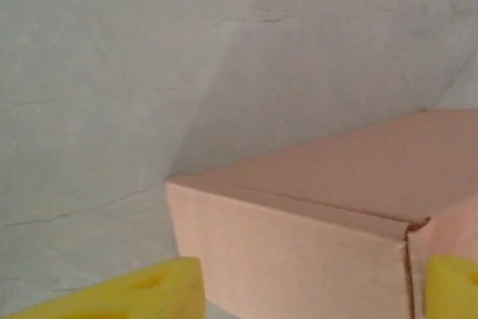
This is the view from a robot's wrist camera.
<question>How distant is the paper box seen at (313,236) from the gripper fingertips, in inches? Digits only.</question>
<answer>0.6</answer>
